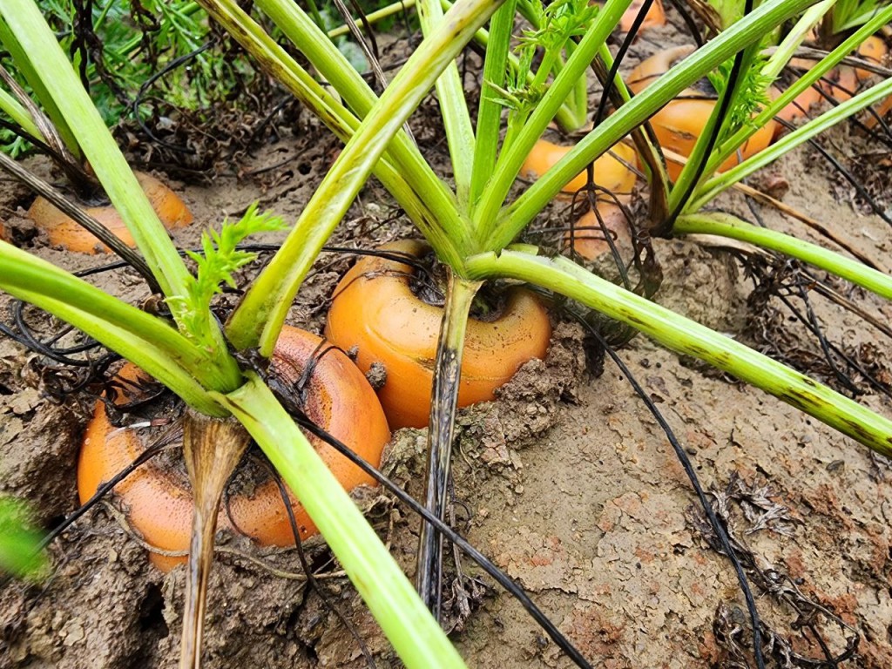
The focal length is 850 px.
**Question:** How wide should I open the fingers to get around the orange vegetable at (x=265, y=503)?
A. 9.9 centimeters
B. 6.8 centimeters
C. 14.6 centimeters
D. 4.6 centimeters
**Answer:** B.

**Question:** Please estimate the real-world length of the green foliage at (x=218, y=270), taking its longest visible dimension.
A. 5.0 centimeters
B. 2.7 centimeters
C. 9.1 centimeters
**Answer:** B.

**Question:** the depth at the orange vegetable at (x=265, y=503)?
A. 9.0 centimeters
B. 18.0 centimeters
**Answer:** B.

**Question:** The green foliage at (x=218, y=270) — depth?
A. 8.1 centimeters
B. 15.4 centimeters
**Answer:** B.

